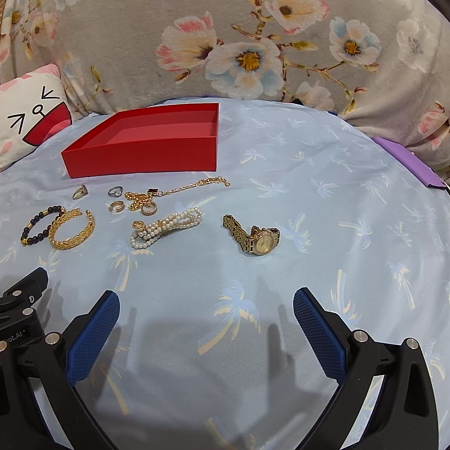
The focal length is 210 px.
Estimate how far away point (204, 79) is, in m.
0.512
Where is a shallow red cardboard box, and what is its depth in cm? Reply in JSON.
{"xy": [151, 150], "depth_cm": 25.9}
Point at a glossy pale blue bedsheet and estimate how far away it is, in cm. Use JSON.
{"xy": [207, 360], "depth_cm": 11.6}
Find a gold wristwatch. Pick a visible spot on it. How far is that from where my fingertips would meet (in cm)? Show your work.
Where the fingertips would meet: pixel (209, 291), depth: about 12.9 cm
Gold wristwatch: pixel (259, 242), depth: about 17.1 cm
Forward = object depth - fingertip depth = 17.1 - 12.9 = 4.2 cm
Right of the fingertips: about 4.1 cm
Down from the fingertips: about -2.8 cm
Straight-line distance = sqrt(forward^2 + right^2 + down^2) = sqrt(4.2^2 + 4.1^2 + (-2.8)^2) = 6.5 cm
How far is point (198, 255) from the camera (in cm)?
17.8
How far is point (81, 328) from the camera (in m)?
0.071
